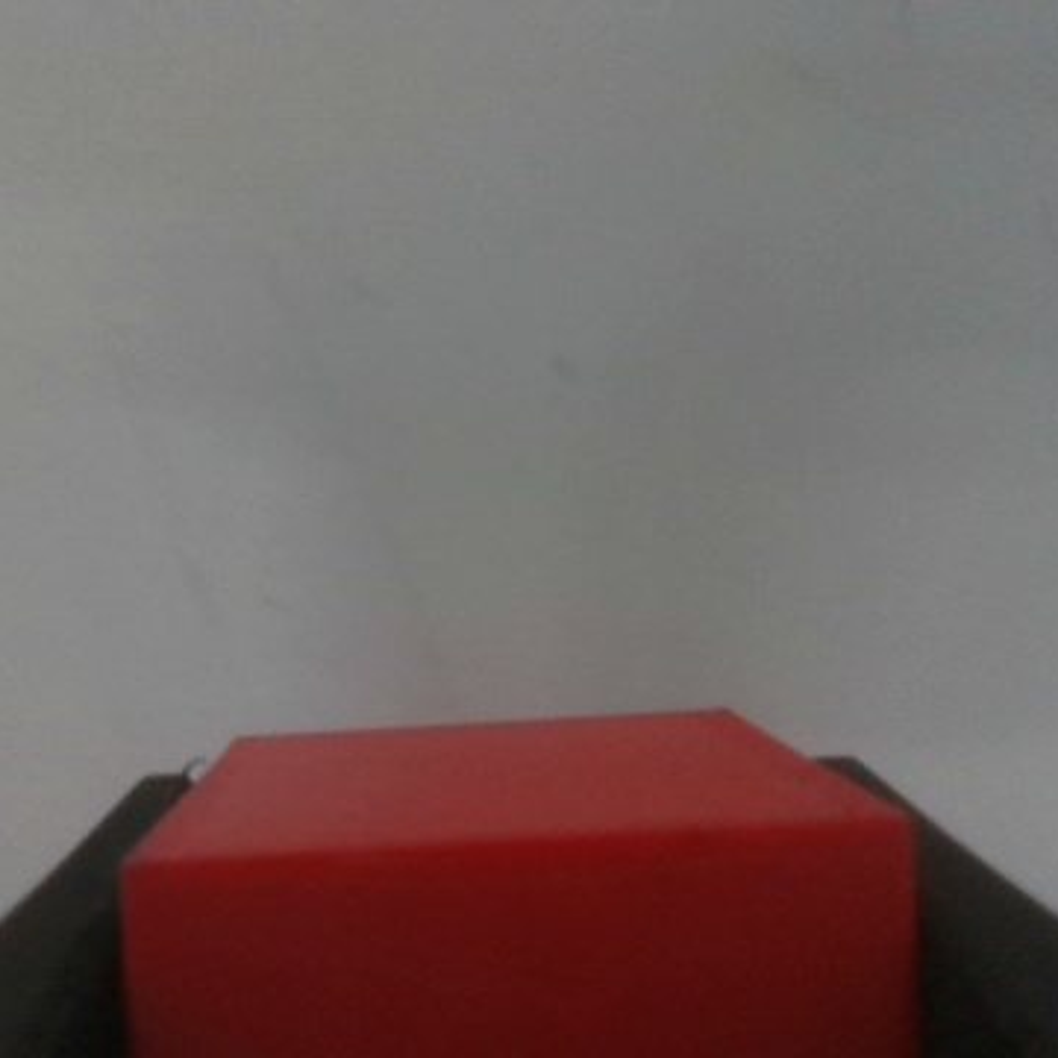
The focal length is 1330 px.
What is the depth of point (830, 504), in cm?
18.8
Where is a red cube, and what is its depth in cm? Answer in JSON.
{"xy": [603, 886], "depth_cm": 10.5}
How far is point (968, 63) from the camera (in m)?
0.194
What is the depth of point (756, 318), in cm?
18.9
